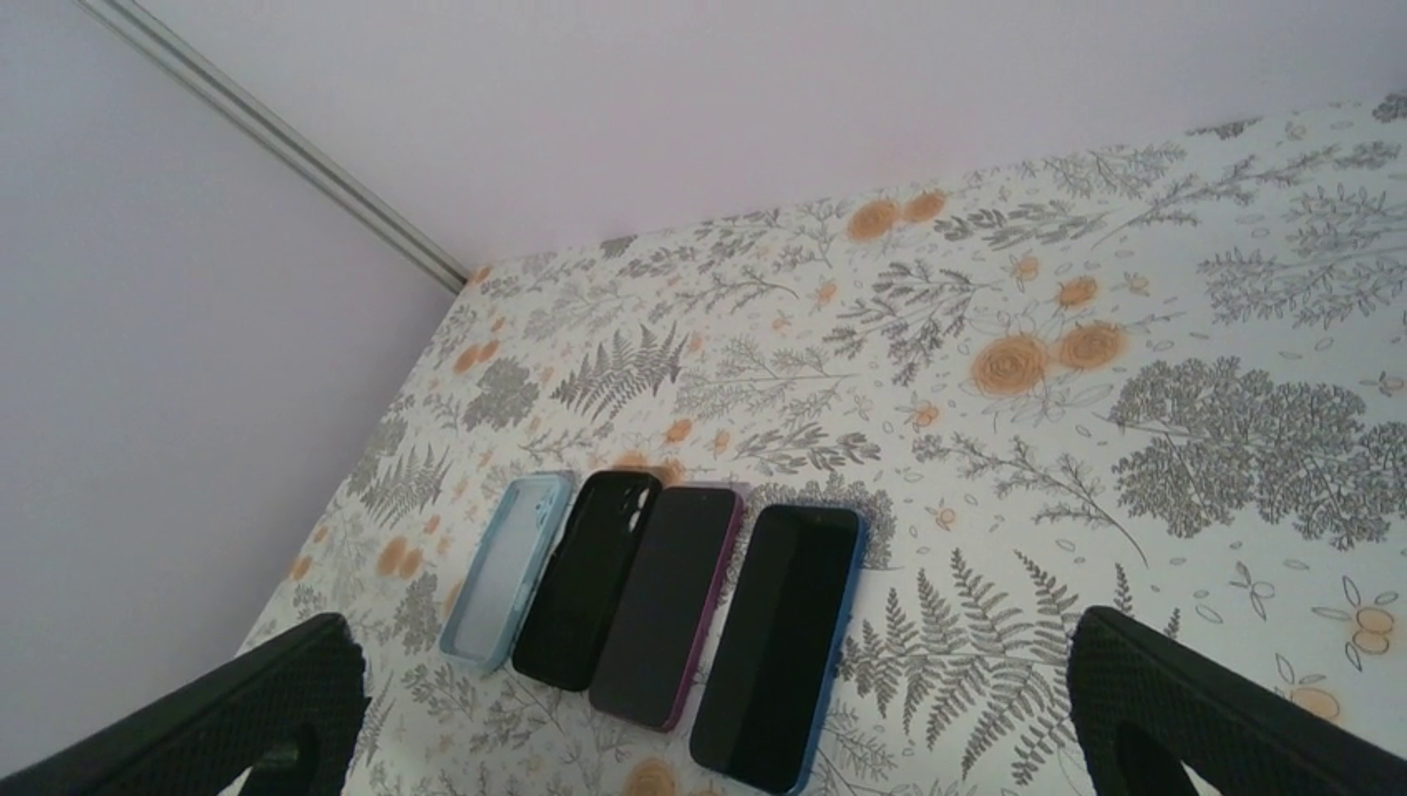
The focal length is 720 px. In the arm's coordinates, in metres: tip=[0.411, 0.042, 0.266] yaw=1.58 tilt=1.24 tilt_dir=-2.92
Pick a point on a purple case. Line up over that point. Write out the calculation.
Purple case: pixel (667, 601)
Spot straight below the gripper: below the picture
Gap right in the picture ≈ -0.195 m
Gap up in the picture ≈ 0.161 m
Picture right, in the arm's axes = (cos(yaw), sin(yaw)) = (cos(1.58), sin(1.58)) = (-0.009, 1.000)
Picture up, in the arm's axes = (-sin(yaw), cos(yaw)) = (-1.000, -0.009)
Move = gap right × picture right + gap up × picture up = -0.195 × (-0.009, 1.000) + 0.161 × (-1.000, -0.009) = (-0.159, -0.196) m
New position = tip + move = (0.411, 0.042) + (-0.159, -0.196) = (0.252, -0.154) m
Distance to move = √((-0.159)² + (-0.196)²) = 0.252 m
Lined up before the move (within 0.02 m)? 0.252 ≥ 0.02, so no
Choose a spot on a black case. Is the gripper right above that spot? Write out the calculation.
Black case: pixel (594, 572)
Spot straight below the gripper: below the picture
Gap right in the picture ≈ -0.260 m
Gap up in the picture ≈ 0.199 m
Picture right, in the arm's axes = (cos(yaw), sin(yaw)) = (cos(1.58), sin(1.58)) = (-0.009, 1.000)
Picture up, in the arm's axes = (-sin(yaw), cos(yaw)) = (-1.000, -0.009)
Move = gap right × picture right + gap up × picture up = -0.260 × (-0.009, 1.000) + 0.199 × (-1.000, -0.009) = (-0.197, -0.262) m
New position = tip + move = (0.411, 0.042) + (-0.197, -0.262) = (0.214, -0.220) m
Distance to move = √((-0.197)² + (-0.262)²) = 0.328 m
Lined up (within 0.02 m)? 0.328 ≥ 0.02, so no
